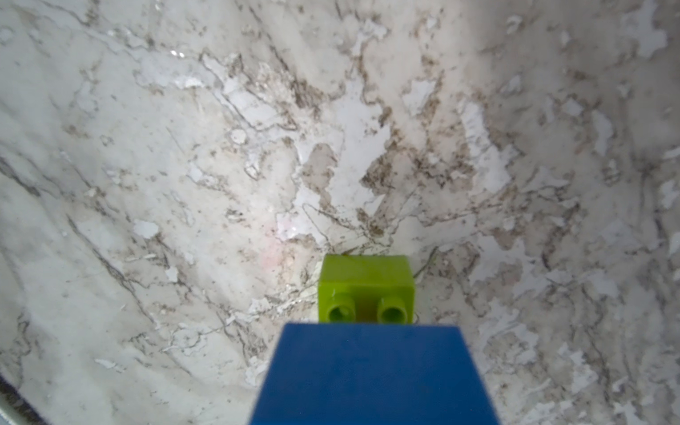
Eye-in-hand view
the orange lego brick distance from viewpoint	Not found
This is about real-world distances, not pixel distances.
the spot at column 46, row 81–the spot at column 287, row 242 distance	8.8 centimeters
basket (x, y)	Can't see any basket
